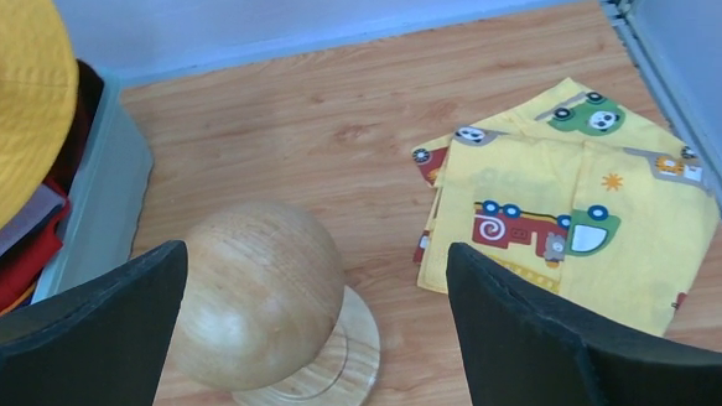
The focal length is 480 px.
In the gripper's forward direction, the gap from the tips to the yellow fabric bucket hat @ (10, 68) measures 181 mm.
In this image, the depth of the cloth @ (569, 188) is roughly 511 mm.
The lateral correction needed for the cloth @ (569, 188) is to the right.
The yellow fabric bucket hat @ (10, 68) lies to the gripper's left.
